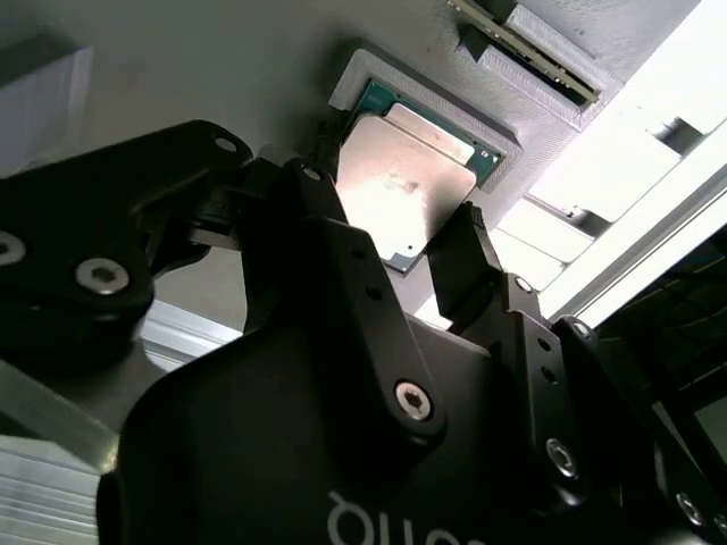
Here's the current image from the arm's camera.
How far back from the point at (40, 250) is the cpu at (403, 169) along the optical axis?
8.1 cm more distance.
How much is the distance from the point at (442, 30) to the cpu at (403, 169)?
The distance is about 4.1 cm.
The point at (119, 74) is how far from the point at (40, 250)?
Just about 9.8 cm.
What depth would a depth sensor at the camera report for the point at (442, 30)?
Around 12.7 cm.
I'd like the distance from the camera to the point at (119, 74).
Looks like 13.6 cm.
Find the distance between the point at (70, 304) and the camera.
The point at (70, 304) sits about 5.8 cm away.
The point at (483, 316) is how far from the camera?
Somewhere near 12.3 cm.
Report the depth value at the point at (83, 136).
Its depth is about 14.9 cm.
